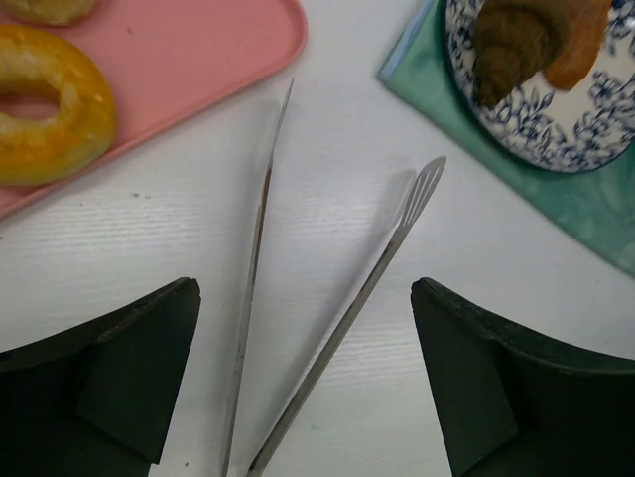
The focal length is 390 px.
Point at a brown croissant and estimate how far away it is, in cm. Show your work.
Pixel: (521, 35)
Endpoints: (476, 53), (559, 53)
Size in the image = 559 - 476 = 83 px
Physical size ≈ 5.9 cm
Depth = focal length × physical size / size in the image = 390 × 5.9 / 83 = 27.7 cm
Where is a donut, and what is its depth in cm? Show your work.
Pixel: (43, 151)
Endpoints: (58, 37), (58, 179)
Size in the image = 179 - 37 = 142 px
Physical size ≈ 7.5 cm
Depth = focal length × physical size / size in the image = 390 × 7.5 / 142 = 20.6 cm
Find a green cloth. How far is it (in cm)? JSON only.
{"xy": [591, 204], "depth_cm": 34.3}
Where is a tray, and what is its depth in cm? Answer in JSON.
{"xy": [173, 57], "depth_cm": 25.1}
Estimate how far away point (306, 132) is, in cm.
27.7
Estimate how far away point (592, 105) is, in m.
0.342
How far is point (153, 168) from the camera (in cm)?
24.7
